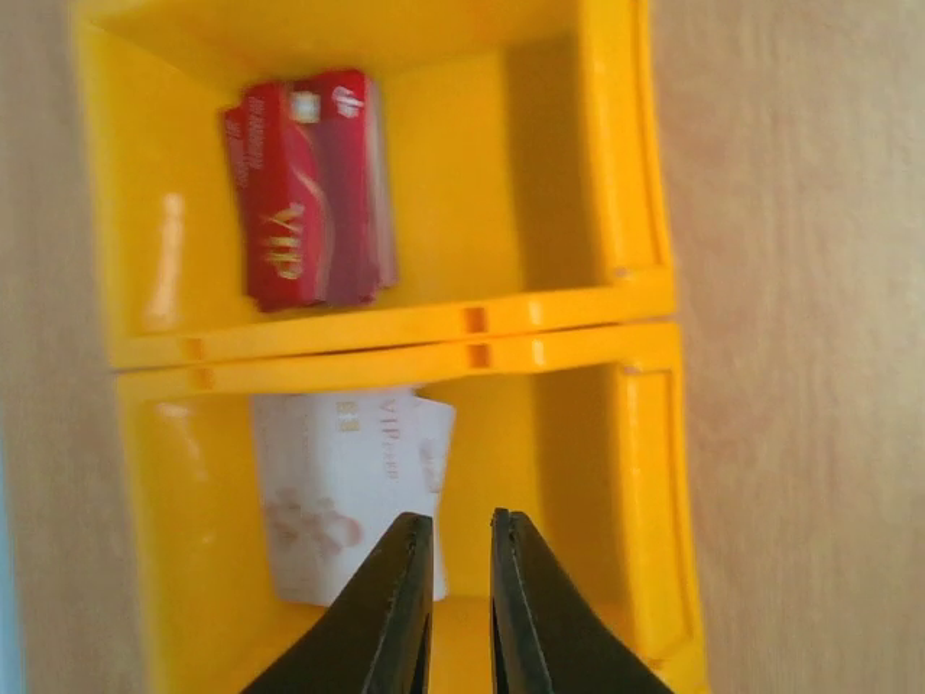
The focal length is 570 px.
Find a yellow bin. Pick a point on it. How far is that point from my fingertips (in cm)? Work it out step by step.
Where the fingertips would meet: pixel (461, 543), depth ~ 9.5 cm
Yellow bin: pixel (522, 126), depth ~ 22.1 cm
Ahead = object depth - fingertip depth = 22.1 - 9.5 = 12.6 cm
Right of the fingertips ~ 2.5 cm
Down from the fingertips ~ -11.8 cm
Distance = sqrt(ahead**2 + right**2 + down**2) = sqrt(12.6**2 + 2.5**2 + (-11.8)**2) = 17.4 cm
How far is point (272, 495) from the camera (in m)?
0.236
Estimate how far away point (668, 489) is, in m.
0.182
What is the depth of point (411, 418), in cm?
22.2
